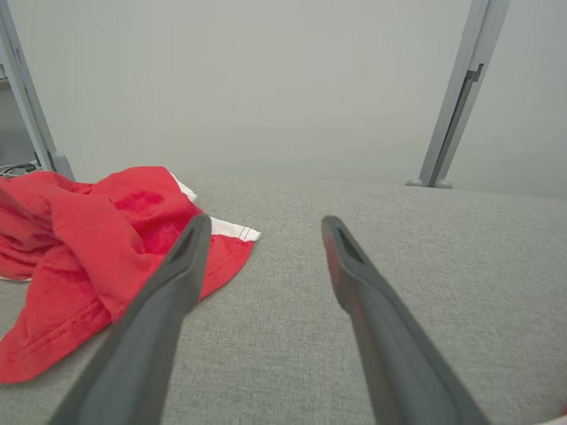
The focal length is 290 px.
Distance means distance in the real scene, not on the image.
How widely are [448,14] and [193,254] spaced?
656mm

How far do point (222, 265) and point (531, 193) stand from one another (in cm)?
78.1

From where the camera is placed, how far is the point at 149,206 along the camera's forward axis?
28.8cm

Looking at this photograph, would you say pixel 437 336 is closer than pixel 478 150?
Yes

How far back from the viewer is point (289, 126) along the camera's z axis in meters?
0.656

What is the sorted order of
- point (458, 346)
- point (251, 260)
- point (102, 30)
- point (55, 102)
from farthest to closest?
point (55, 102) > point (102, 30) > point (251, 260) > point (458, 346)

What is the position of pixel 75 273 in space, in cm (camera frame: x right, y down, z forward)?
(-14.9, 4.4, 19.9)

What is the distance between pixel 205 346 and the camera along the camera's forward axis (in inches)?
7.73

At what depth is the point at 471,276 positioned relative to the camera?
0.254 m

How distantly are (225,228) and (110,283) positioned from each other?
0.118 m

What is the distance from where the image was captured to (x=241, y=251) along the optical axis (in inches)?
10.43

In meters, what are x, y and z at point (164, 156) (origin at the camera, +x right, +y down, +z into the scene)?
(-0.313, -0.147, 0.738)

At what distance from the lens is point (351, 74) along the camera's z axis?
58.2 centimetres

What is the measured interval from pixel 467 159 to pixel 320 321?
628 mm

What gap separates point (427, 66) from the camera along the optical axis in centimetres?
56.1

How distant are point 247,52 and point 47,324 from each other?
0.577 meters

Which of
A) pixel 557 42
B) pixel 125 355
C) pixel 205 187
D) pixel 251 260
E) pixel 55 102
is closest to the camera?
pixel 125 355

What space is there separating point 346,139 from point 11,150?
5.309ft

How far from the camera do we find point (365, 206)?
35.2 cm

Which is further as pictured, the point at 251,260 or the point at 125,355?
the point at 251,260

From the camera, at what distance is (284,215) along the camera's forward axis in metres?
0.329

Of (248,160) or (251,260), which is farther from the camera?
(248,160)

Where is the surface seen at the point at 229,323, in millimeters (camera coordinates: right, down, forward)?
(-40, 82, 211)
